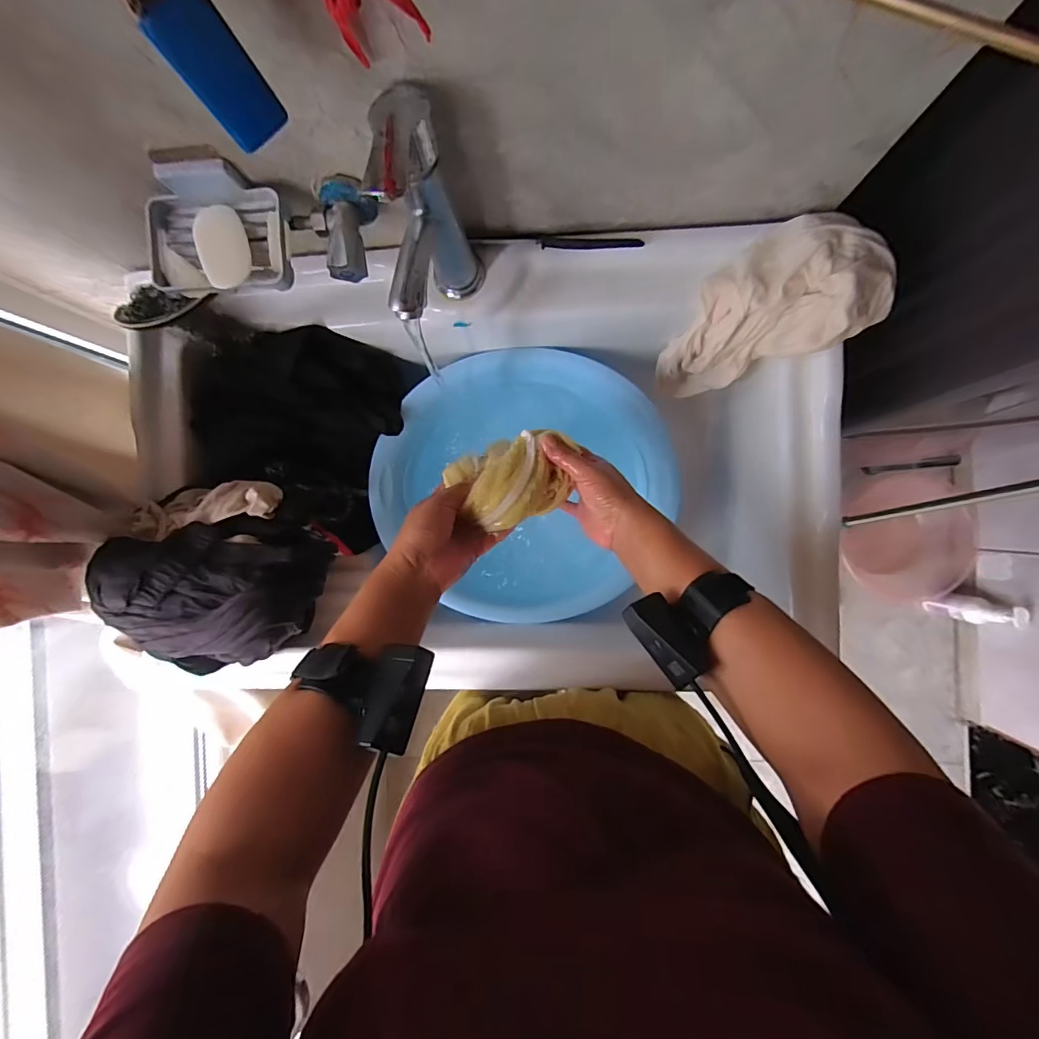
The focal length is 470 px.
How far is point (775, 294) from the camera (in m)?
0.489
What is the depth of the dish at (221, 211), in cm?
41.8
